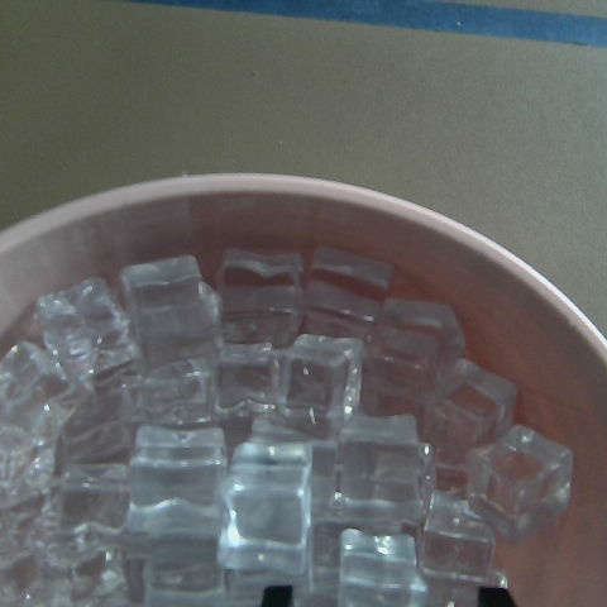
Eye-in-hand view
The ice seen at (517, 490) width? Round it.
Roughly 3 cm.
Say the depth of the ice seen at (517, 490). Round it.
The depth is 17 cm.
